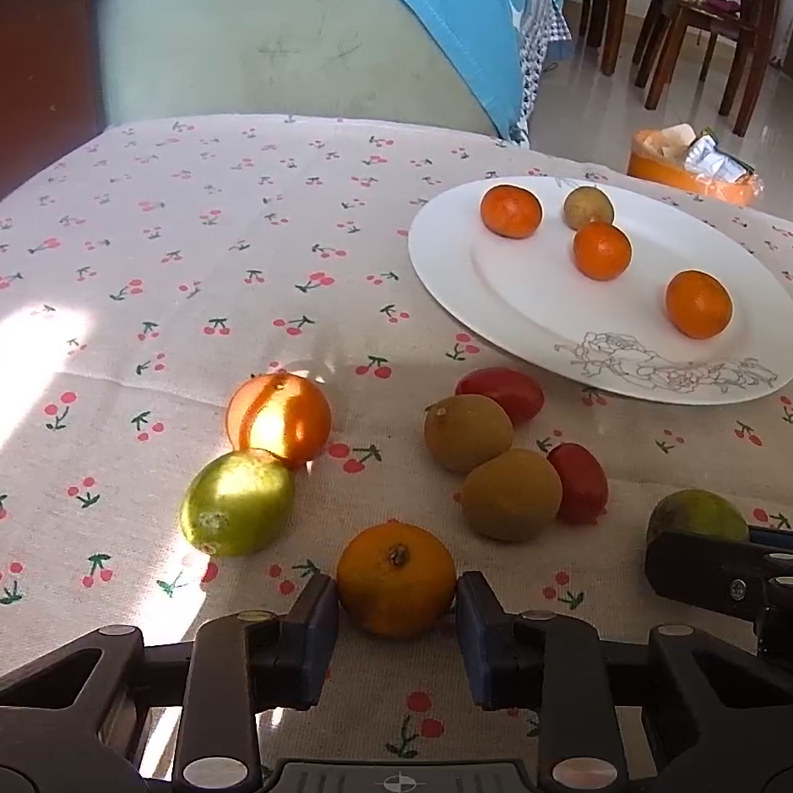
| dist the green lime-like fruit at <239, 502> to the brown-green round fruit at <511, 495> | 7.7 centimeters |
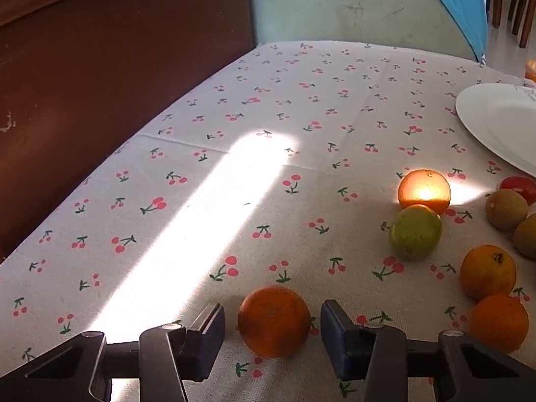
| dist the red tomato at <526, 187> to the cherry-print cloth at <268, 176> | 18.3 centimeters |
